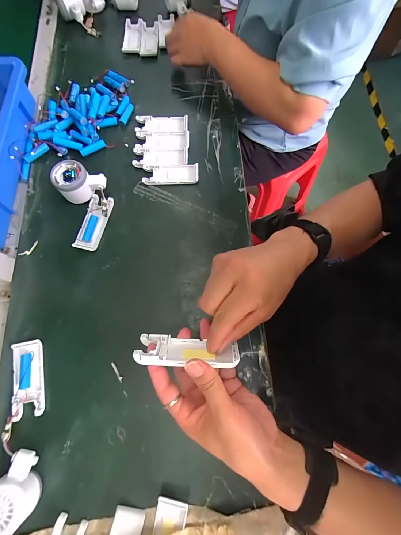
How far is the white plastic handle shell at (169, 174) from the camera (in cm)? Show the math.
Edges: (141, 178), (198, 175)
Actual size: about 10.7 cm
Size in the image = sqrt((198 - 141)^2 + (178 - 175)^2) = 57 px
Focal length: about 250 px
Distance from the camera = focal length * actual size / size in the image = 250 * 10.7 / 57 = 46.9 cm
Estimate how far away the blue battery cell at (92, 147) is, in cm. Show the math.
Edges: (80, 154), (104, 142)
Actual size: about 5.3 cm
Size in the image = sqrt((104 - 80)^2 + (154 - 142)^2) = 27 px
Distance from the camera = focal length * actual size / size in the image = 250 * 5.3 / 27 = 49.1 cm
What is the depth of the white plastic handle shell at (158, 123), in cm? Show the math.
Edges: (136, 121), (188, 120)
Actual size: about 10.4 cm
Size in the image = sqrt((188 - 136)^2 + (121 - 120)^2) = 52 px
Distance from the camera = focal length * actual size / size in the image = 250 * 10.4 / 52 = 50.0 cm
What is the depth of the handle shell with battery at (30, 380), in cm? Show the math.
Edges: (18, 343), (19, 421)
Actual size: about 11.5 cm
Size in the image = sqrt((19 - 18)^2 + (421 - 343)^2) = 78 px
Distance from the camera = focal length * actual size / size in the image = 250 * 11.5 / 78 = 36.9 cm
